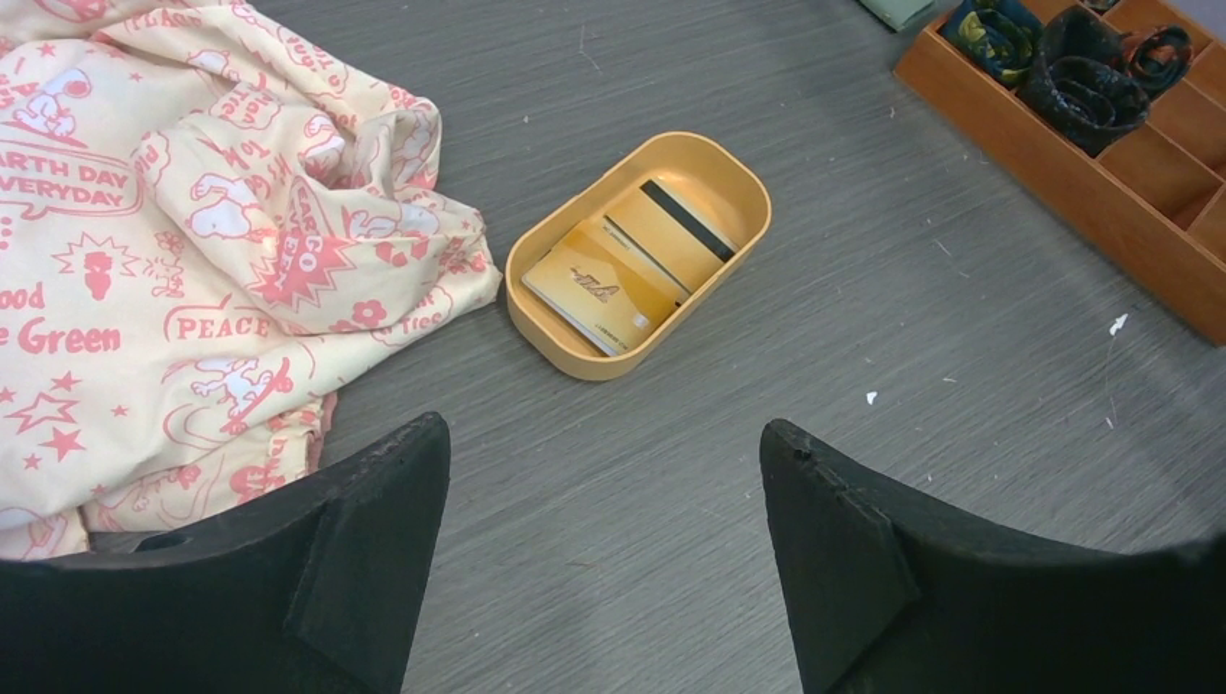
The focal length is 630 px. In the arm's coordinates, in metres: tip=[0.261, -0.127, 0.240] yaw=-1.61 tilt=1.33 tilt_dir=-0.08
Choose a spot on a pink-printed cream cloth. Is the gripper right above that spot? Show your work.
Pink-printed cream cloth: at (240, 249)
Going straight down, the gripper lands at: (547, 559)
Error right in the picture ≈ -0.168 m
Error up in the picture ≈ 0.139 m
Picture right, in the arm's axes = (cos(yaw), sin(yaw)) = (cos(-1.61), sin(-1.61)) = (-0.039, -0.999)
Picture up, in the arm's axes = (-sin(yaw), cos(yaw)) = (0.999, -0.039)
Move = error right · picture right + error up · picture up = -0.168 · (-0.039, -0.999) + 0.139 · (0.999, -0.039) = (0.145, 0.162) m
Goal = tip + move = (0.261, -0.127) + (0.145, 0.162) = (0.406, 0.035) m
Length of the move = √(0.145² + 0.162²) = 0.217 m
Lined up (within 0.02 m)? 0.217 ≥ 0.02, so no
